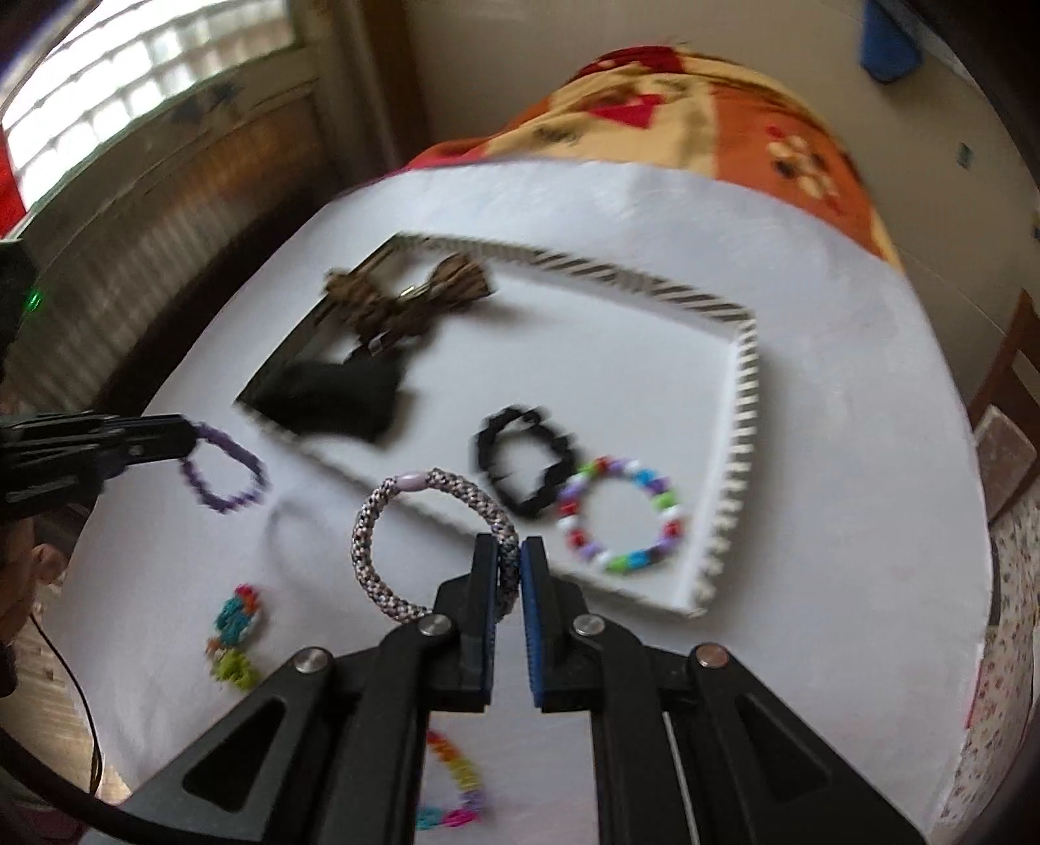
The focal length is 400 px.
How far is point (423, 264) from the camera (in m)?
0.356
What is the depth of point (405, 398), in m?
0.272
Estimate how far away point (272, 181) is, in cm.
44.3
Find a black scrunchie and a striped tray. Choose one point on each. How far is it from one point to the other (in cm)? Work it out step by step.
Black scrunchie: at (565, 467), depth ≈ 22.2 cm
Striped tray: at (641, 364), depth ≈ 26.7 cm
Gap across the image ≈ 9.4 cm
Depth gap = 26.7 - 22.2 = 4.5 cm
Total distance = √(gap across the image² + depth gap²) = √(9.4² + 4.5²) = 10.4 cm
